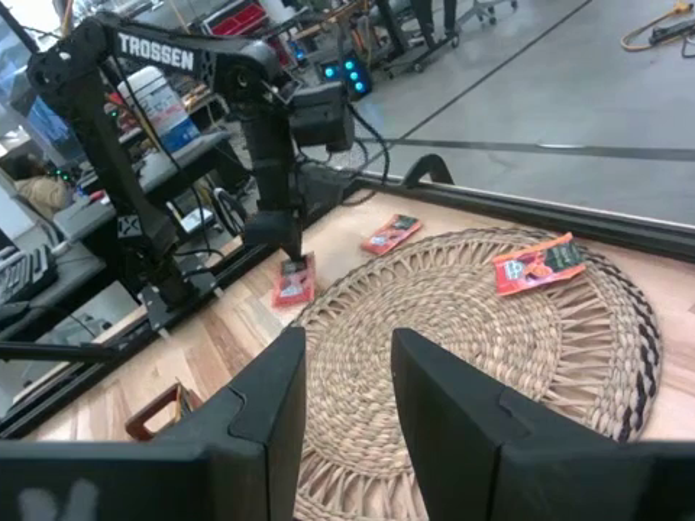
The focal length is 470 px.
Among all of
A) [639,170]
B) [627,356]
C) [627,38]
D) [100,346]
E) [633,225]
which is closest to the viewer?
[627,356]

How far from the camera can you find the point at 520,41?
436.0 centimetres

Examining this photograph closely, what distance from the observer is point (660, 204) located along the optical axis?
1924 mm

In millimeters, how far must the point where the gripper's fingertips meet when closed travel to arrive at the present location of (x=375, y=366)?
358

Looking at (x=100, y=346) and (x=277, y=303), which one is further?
(x=100, y=346)

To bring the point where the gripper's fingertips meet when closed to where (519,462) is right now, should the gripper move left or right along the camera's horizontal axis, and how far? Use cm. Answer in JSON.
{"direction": "right", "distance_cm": 1.9}

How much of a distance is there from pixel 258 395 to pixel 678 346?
368 millimetres

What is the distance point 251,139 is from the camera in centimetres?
55.9

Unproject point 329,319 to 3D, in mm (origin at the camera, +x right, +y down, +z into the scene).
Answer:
(-23, 69, 557)

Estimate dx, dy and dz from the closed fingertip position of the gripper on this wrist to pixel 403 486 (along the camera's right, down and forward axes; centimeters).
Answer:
(3.9, 14.4, 23.3)

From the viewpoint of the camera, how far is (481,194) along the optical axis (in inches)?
24.15

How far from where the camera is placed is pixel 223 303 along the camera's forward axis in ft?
2.376

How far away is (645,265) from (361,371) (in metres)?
0.262

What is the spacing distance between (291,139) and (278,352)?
1.662 ft

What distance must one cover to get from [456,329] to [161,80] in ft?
3.179

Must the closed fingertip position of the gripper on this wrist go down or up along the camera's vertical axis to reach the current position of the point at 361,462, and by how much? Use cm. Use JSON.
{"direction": "down", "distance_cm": 14.2}

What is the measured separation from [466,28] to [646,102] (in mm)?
3342

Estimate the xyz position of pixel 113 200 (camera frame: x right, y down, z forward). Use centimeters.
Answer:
(-33.8, -8.7, 65.2)

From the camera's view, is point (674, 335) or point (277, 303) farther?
point (277, 303)

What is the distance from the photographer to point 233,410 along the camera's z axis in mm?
66

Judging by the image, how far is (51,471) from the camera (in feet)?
0.113

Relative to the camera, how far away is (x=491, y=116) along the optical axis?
11.050 feet

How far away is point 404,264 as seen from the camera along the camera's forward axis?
580mm

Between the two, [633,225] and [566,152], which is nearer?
[633,225]

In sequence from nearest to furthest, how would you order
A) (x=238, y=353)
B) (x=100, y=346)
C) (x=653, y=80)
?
(x=238, y=353) < (x=100, y=346) < (x=653, y=80)

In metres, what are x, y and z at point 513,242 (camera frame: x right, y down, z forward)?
(0.175, -0.019, 0.518)

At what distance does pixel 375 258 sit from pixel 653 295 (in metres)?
0.310
